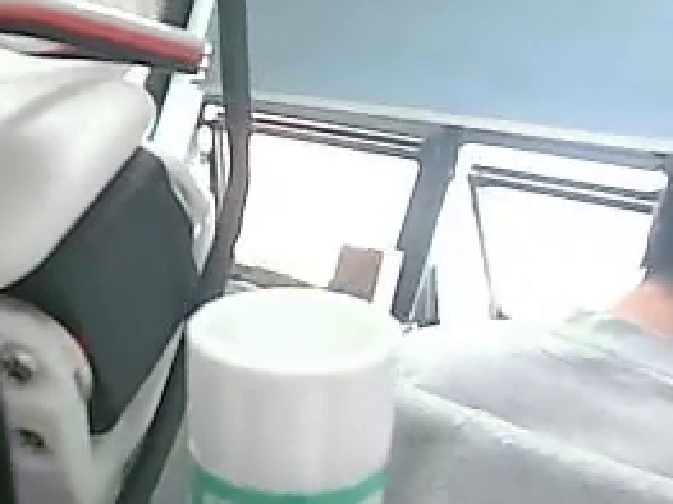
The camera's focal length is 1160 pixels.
point-to-point distance the spot at pixel (551, 385)–the glue stick at (292, 408): 607 mm
distance from camera to the spot at pixel (538, 382): 700 mm
the glue stick at (292, 408) range from camera: 109 mm
